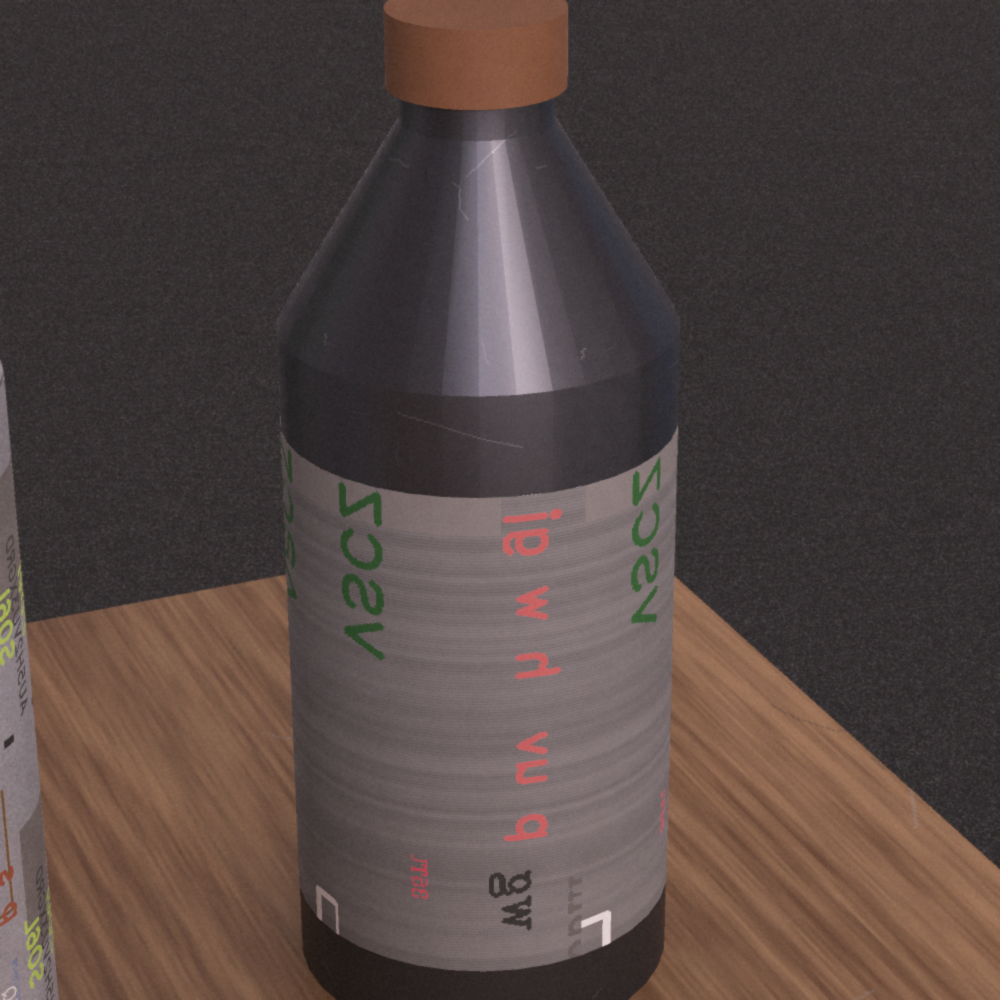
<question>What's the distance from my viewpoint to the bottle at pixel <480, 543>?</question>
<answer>43.7 cm</answer>
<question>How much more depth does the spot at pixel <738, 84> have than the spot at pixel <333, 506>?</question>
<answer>305.7 cm</answer>
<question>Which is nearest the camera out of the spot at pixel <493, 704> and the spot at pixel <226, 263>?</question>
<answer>the spot at pixel <493, 704></answer>
